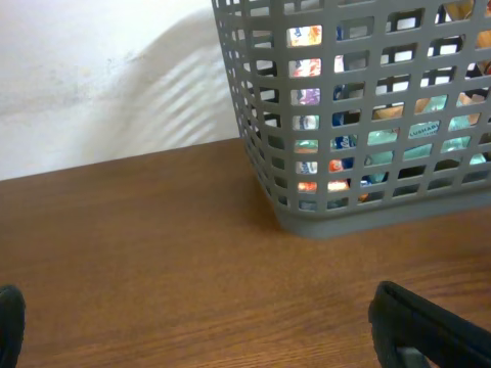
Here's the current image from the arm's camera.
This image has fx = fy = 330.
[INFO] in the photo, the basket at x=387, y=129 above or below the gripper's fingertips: above
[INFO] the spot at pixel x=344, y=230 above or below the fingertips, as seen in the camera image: above
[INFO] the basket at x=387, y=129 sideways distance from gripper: 15 centimetres right
